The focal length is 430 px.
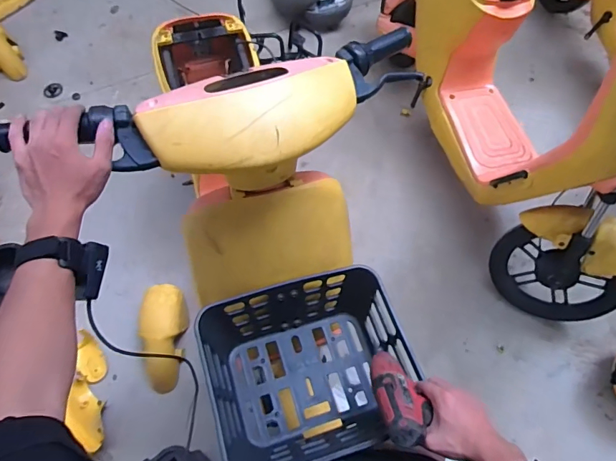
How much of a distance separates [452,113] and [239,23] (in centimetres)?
72.5

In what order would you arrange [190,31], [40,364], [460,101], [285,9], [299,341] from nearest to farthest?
[40,364] → [299,341] → [190,31] → [460,101] → [285,9]

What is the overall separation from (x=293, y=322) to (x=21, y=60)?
4.469ft

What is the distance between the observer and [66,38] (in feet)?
5.16

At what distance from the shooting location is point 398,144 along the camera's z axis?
1678mm

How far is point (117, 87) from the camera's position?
5.371ft

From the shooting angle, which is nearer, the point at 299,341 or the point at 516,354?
the point at 299,341

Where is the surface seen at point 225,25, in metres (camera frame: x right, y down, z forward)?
(-0.224, -0.556, 1.173)

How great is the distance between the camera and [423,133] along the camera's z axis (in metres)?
1.71

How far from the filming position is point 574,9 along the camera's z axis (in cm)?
183.9

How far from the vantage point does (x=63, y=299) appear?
1.407ft

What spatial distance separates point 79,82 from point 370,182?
110.9 cm

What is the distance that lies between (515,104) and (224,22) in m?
1.29

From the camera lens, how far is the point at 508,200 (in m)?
1.21

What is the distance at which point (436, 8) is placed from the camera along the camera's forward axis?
136.5 centimetres

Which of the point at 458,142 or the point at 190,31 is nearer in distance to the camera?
the point at 190,31

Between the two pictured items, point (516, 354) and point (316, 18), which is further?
point (316, 18)

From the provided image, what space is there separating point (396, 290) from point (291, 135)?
922 millimetres

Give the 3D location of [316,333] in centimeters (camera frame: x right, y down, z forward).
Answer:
(1.5, 18.4, 77.6)

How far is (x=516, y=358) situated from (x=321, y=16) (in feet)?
5.02

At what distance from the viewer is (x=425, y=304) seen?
1.36m

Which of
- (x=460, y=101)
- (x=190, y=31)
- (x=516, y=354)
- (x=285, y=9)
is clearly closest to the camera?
(x=190, y=31)

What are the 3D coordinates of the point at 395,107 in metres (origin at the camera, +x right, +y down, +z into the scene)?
(0.353, -0.495, 1.745)
